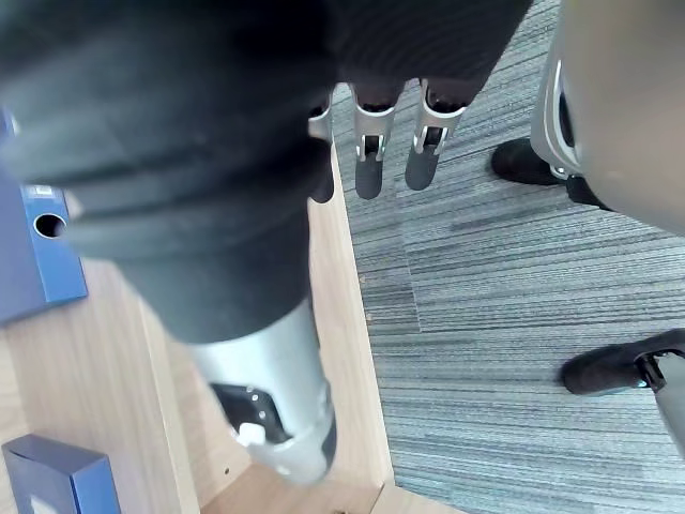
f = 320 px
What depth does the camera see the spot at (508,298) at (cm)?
56.9 cm

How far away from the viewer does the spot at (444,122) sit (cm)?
12.4 cm

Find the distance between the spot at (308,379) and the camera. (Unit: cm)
6.1 cm

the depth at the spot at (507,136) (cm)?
54.0 cm

